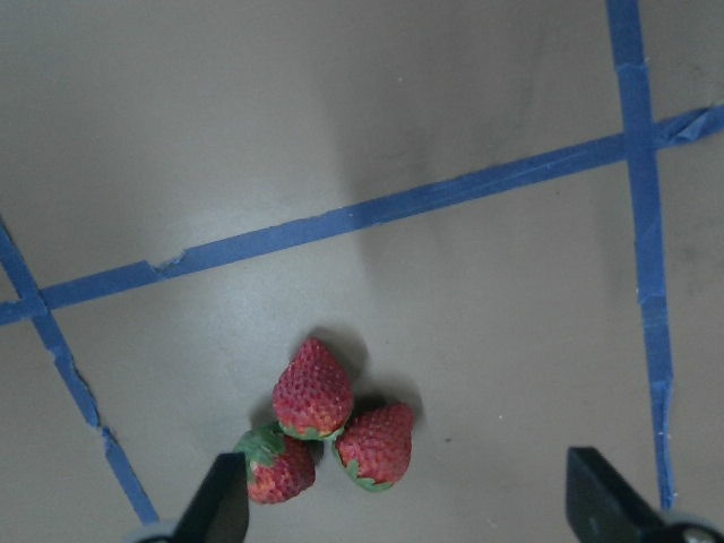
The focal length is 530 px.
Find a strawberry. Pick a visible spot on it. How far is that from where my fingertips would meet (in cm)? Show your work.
Where the fingertips would meet: at (403, 462), depth ≈ 16.0 cm
Strawberry: at (312, 401), depth ≈ 19.8 cm
Ahead = object depth - fingertip depth = 19.8 - 16.0 = 3.8 cm
Right of the fingertips ≈ -3.1 cm
Down from the fingertips ≈ -1.0 cm
Distance = sqrt(ahead^2 + right^2 + down^2) = sqrt(3.8^2 + (-3.1)^2 + (-1.0)^2) = 5.0 cm
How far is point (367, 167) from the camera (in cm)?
19.3
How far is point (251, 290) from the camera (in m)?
0.212
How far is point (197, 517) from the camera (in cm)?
11.2
